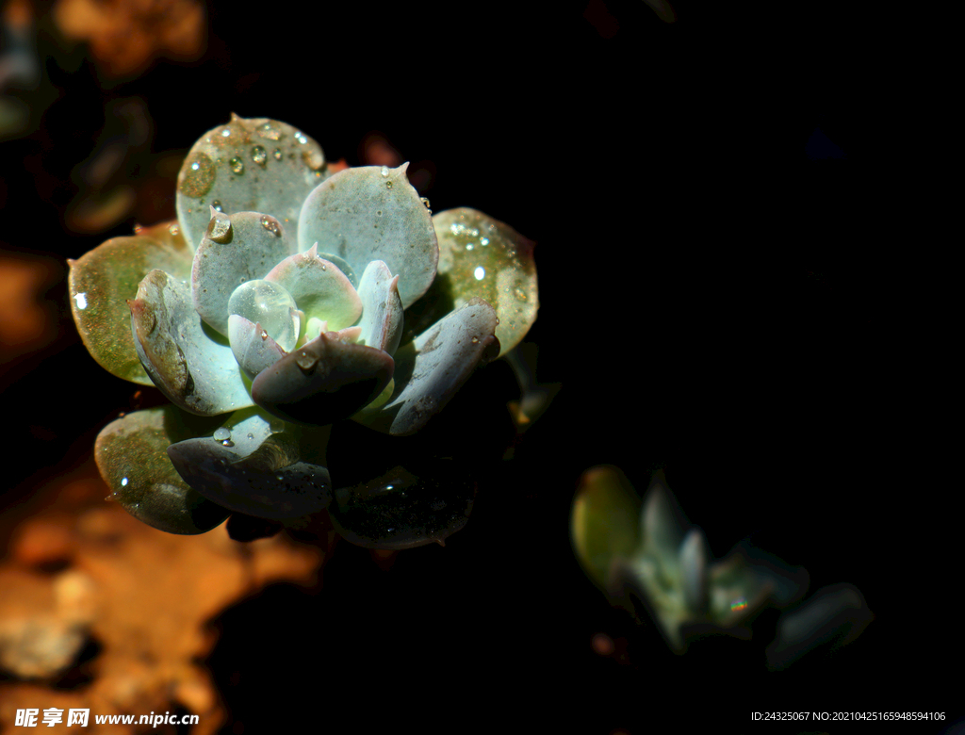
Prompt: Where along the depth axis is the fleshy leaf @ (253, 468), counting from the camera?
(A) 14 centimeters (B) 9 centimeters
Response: B

